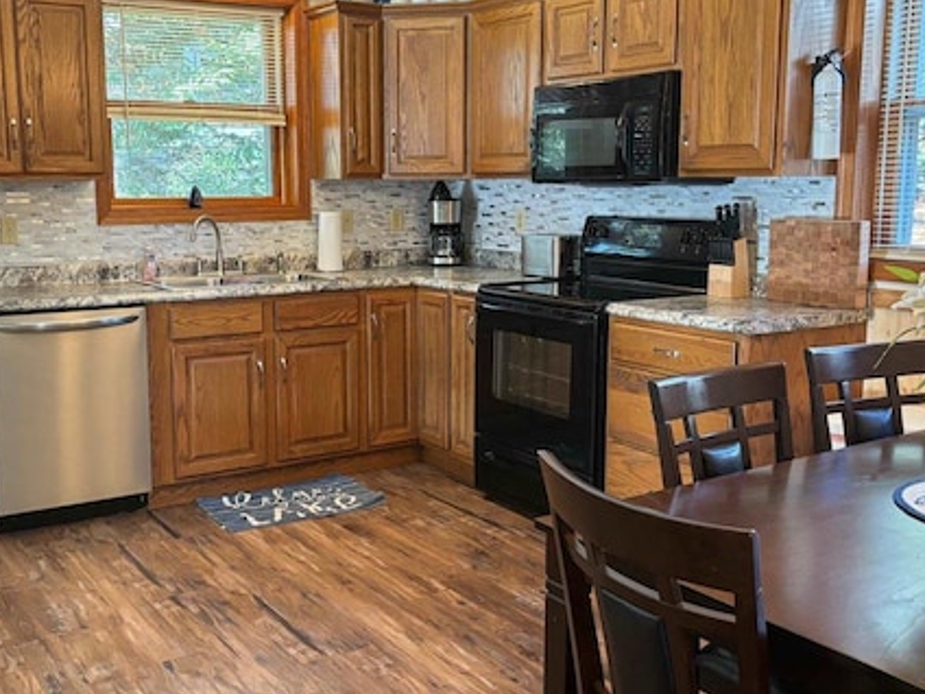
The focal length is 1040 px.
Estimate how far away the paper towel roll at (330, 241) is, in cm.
500.4
